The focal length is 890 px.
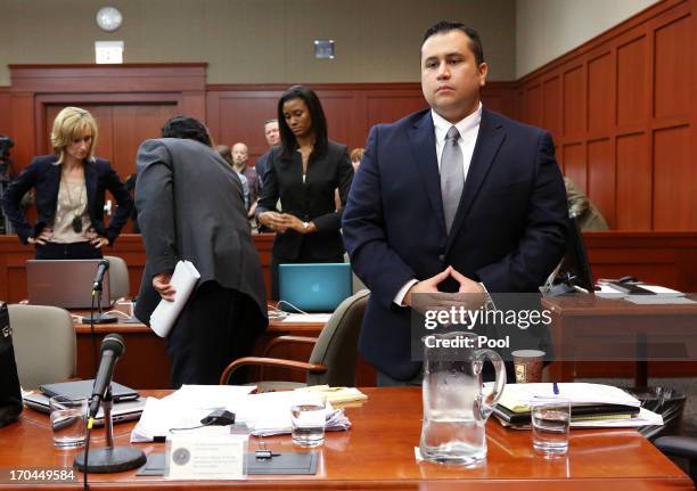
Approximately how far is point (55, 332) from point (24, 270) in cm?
296

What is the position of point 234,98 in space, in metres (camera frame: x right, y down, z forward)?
(-1.36, -1.75, 10.65)

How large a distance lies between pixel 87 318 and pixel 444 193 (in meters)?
1.88

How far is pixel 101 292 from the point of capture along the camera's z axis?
3561 millimetres

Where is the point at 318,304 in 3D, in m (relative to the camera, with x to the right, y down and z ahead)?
(-0.13, 0.25, 3.76)

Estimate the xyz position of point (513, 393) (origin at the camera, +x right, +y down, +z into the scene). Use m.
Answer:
(0.36, 0.32, 1.95)

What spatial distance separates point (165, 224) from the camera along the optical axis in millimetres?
3154

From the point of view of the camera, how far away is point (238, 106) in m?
10.7

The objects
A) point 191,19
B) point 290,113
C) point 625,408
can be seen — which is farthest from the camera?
point 191,19

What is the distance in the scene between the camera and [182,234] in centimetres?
322

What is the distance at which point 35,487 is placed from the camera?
4.97 ft

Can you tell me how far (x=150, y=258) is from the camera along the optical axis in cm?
317

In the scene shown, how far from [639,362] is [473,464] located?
257cm

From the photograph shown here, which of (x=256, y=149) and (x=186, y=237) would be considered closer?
(x=186, y=237)

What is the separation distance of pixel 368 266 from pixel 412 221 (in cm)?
16

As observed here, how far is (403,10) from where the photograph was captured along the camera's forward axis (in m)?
10.6

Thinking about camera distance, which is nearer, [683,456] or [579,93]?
[683,456]

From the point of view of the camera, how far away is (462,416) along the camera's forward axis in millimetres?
1571

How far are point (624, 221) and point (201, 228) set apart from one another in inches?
203

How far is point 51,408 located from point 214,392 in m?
0.40

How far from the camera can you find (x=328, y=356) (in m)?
2.94

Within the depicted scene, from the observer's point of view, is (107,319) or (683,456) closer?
(683,456)

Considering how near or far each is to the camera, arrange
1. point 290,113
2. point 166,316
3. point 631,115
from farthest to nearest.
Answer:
1. point 631,115
2. point 290,113
3. point 166,316
